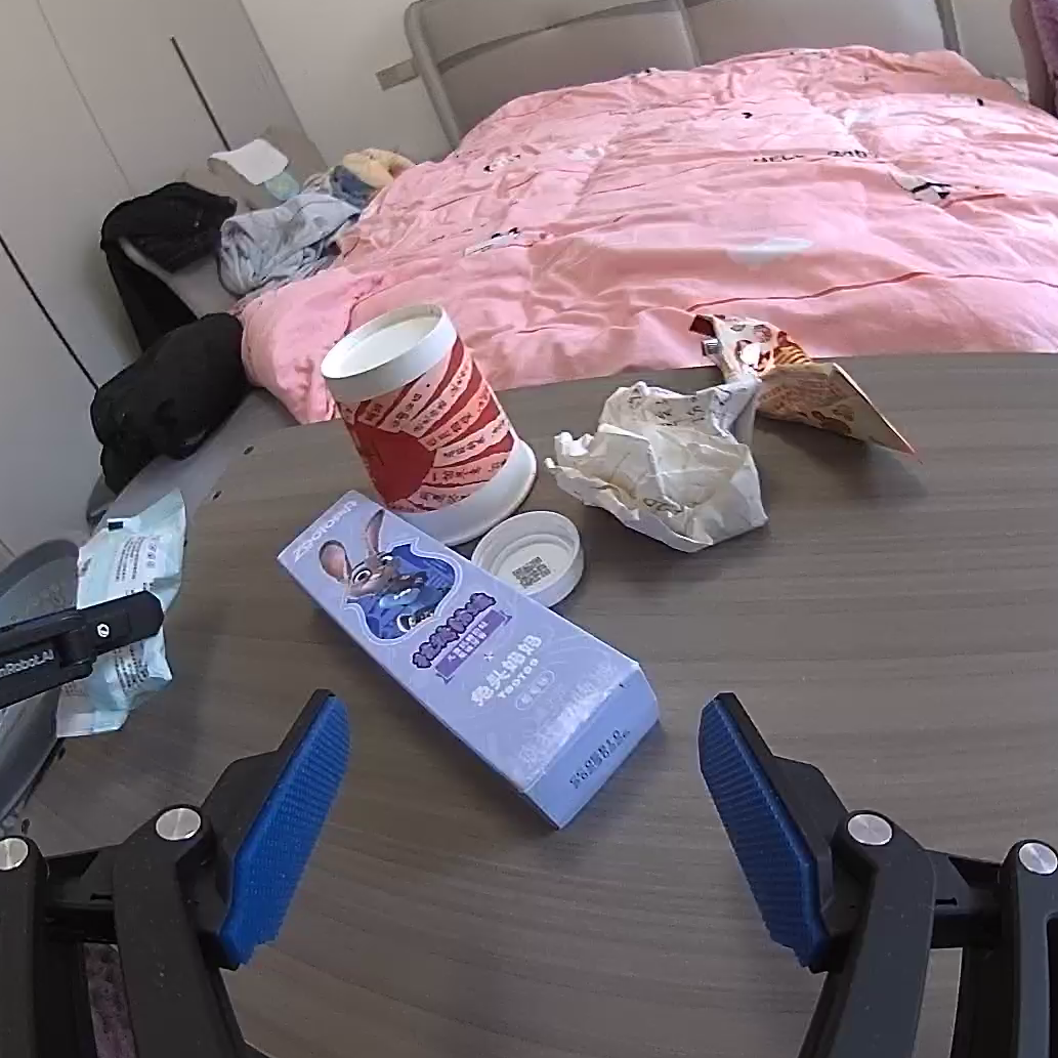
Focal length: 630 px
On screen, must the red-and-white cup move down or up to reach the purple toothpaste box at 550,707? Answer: Down
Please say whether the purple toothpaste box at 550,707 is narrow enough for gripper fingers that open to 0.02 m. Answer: No
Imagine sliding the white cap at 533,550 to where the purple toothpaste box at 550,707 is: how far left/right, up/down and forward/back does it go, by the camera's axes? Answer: Right: 0.003 m, down: 0.037 m, back: 0.081 m
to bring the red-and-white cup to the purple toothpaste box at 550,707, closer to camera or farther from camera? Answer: Closer
